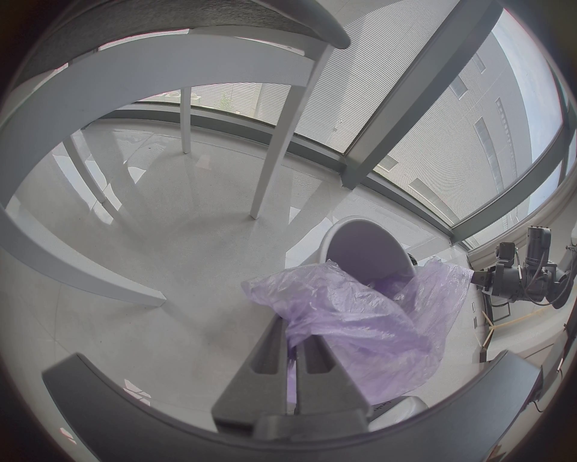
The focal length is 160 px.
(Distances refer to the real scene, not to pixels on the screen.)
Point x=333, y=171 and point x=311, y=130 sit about 218 mm from each other.
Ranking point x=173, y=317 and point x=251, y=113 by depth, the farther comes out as point x=251, y=113.
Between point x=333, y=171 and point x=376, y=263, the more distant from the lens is point x=333, y=171.
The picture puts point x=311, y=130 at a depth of 607 mm.
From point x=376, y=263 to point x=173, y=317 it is 444 mm.
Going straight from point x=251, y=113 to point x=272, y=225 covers 504 mm.
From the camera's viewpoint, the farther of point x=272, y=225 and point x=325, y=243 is point x=272, y=225.
